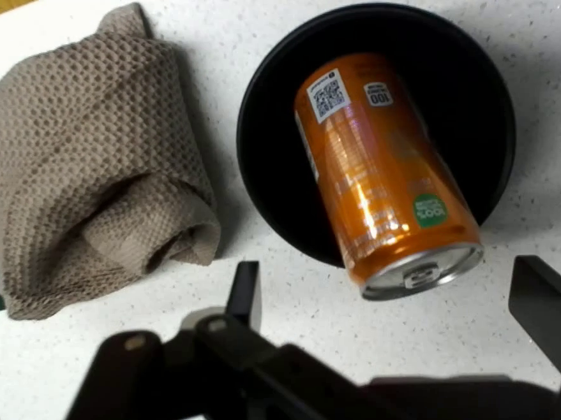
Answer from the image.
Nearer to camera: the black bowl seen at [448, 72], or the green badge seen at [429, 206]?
The green badge is in front.
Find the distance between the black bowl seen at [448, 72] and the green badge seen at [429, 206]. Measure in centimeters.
Close to 7.3cm.
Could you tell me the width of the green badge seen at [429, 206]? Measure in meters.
Around 0.012m across.
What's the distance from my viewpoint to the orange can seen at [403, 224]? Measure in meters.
Looks like 0.172m.
